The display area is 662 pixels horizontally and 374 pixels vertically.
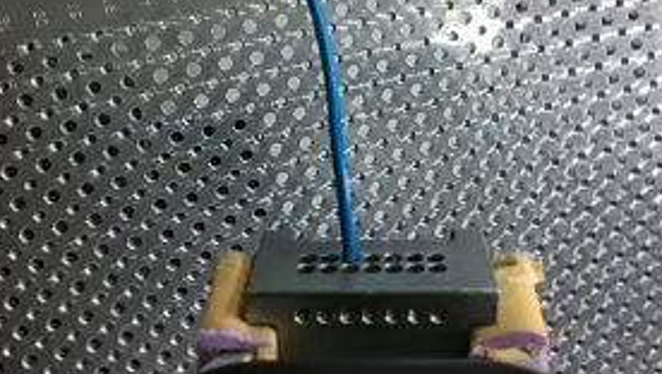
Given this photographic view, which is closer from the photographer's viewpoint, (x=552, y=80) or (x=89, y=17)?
(x=89, y=17)

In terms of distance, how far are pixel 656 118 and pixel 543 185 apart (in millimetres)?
95

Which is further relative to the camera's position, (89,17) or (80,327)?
(80,327)

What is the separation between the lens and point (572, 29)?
0.487 metres

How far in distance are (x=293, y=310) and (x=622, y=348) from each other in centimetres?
49.2

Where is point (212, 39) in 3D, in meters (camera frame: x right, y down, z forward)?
(-0.074, -0.092, 0.452)

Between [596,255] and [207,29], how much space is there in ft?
1.037

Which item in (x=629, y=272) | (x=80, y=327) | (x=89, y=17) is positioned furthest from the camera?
(x=629, y=272)

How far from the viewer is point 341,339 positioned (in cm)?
11.6

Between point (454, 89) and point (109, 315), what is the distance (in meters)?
0.270

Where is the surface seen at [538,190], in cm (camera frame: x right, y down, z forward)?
(14.7, 0.3, 50.5)

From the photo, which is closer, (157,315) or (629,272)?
(157,315)

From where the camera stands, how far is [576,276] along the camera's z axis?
52.3cm

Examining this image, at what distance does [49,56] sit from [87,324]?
6.71 inches

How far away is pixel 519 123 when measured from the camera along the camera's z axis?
0.494 meters

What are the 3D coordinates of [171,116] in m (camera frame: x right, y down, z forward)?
(-0.100, -0.044, 0.457)

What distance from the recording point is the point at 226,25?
17.80 inches

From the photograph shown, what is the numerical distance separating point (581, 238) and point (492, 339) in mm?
435

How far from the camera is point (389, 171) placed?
0.488 m

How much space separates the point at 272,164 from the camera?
0.473 m

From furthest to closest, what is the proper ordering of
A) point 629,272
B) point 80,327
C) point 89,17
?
point 629,272 > point 80,327 > point 89,17

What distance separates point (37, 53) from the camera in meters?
0.439

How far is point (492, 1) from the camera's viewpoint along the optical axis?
475 mm
